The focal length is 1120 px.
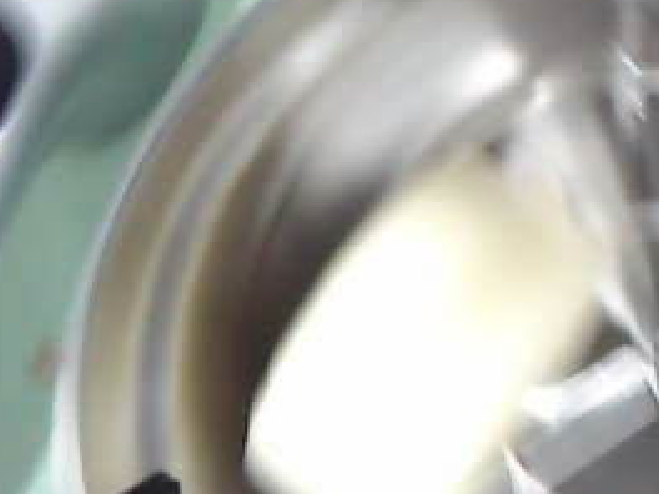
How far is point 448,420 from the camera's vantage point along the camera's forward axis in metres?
0.159

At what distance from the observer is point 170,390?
6.47 inches

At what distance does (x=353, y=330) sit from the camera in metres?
0.160

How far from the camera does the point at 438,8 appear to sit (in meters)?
0.160

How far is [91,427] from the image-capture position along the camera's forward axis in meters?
0.158

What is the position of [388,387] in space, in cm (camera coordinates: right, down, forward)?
(0.8, 2.0, 16.0)

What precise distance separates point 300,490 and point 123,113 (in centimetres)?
7.5

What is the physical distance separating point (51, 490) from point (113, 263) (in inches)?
3.65

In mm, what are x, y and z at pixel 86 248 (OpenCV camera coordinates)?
(-43, 0, 216)

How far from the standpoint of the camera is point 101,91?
0.192 m

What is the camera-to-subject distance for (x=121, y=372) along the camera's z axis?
0.159 metres

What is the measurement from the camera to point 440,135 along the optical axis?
0.579 feet

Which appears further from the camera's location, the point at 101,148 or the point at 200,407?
the point at 101,148

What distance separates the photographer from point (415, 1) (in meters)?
0.158

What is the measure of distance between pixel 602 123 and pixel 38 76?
86mm

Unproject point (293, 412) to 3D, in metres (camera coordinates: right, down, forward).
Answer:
(-0.005, 0.024, 0.168)

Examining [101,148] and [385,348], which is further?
[101,148]

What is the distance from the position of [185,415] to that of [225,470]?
0.012 metres

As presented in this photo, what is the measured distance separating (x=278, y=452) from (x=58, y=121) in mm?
62

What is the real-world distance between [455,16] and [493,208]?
0.093 feet
